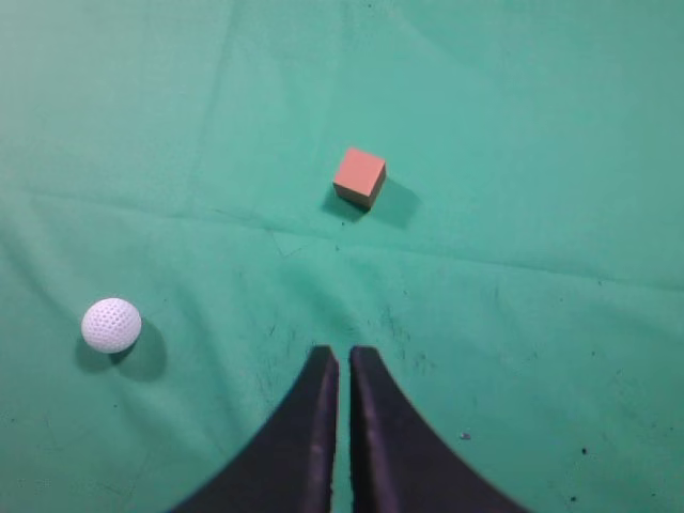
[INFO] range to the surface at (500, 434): 35.3 cm
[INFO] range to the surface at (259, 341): 39.8 cm
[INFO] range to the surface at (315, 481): 6.9 cm
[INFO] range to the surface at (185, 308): 41.6 cm
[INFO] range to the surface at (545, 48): 44.4 cm
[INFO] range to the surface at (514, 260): 39.0 cm
